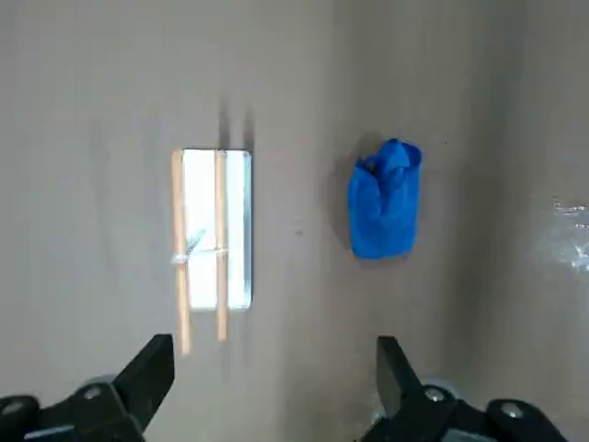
**Say whether I should move up or down, in my camera's view, to point at the blue rag. Reply in plain English.**
Up.

**To get my fingers lined up with the blue rag, which way and how far do I move sideways? Reply in plain English.**
About 12.5 cm to the right.

**Distance the end effector must still advance to draw level with the blue rag? Reply in plain English.**
36.1 cm or so.

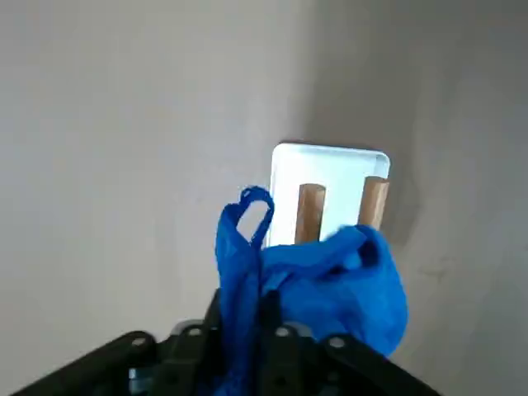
**Say whether I should move up or down, in my camera's view, to point at the blue rag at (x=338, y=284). Reply in plain English.**
Up.

**To get my fingers lined up with the blue rag, which way and how far do I move sideways? Reply in plain English.**
About 4.2 cm to the right.

